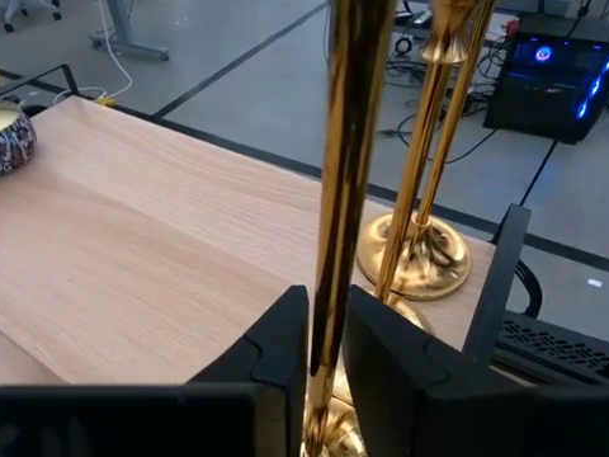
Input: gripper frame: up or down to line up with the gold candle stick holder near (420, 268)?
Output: To aim directly at the gold candle stick holder near (420, 268), the end effector must shift, in its own frame, down.
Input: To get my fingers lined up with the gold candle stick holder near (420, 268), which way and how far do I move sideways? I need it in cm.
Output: Roughly 6.8 centimetres right for the gold candle stick holder near (420, 268).
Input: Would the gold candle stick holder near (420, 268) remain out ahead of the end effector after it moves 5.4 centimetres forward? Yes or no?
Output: Yes.
